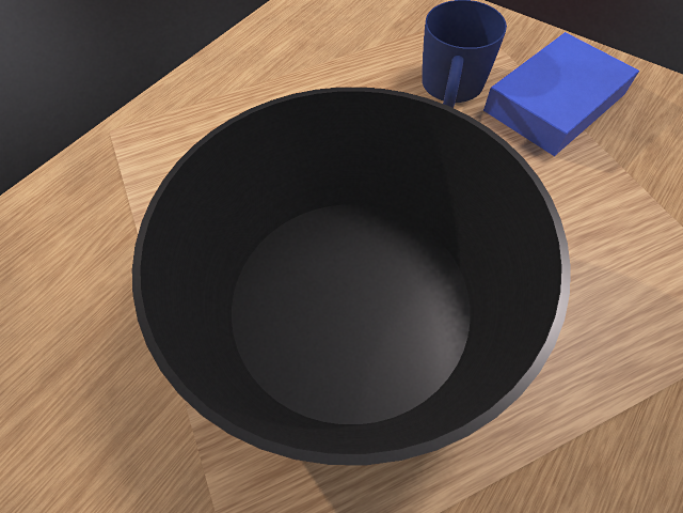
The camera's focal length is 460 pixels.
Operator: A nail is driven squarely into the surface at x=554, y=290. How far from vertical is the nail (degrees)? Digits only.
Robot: 81
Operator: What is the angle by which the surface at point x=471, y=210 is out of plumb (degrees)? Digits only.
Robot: 19
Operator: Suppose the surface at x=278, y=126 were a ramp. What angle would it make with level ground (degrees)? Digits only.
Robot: 77
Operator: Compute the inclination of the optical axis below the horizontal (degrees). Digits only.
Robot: 60
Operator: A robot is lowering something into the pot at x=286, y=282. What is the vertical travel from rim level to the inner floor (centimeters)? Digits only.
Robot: 9.1
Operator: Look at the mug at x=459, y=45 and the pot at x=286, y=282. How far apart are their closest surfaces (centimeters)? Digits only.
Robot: 8.2
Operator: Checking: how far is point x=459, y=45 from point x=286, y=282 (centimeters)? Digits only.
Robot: 30.3
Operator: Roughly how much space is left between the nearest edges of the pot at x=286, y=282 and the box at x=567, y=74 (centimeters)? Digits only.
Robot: 12.3
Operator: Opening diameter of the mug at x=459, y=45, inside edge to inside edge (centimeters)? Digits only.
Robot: 6.8
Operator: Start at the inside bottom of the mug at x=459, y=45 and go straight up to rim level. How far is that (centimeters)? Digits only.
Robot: 5.6
